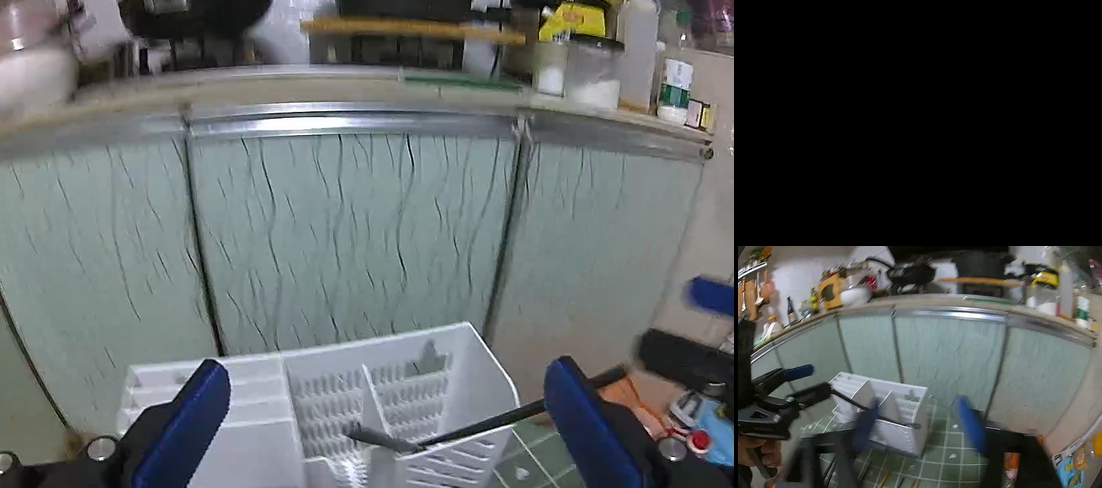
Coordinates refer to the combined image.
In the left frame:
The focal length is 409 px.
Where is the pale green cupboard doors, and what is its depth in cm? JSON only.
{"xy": [345, 228], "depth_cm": 56.3}
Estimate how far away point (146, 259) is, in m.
0.531
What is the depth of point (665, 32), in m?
0.573
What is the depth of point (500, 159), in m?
0.546
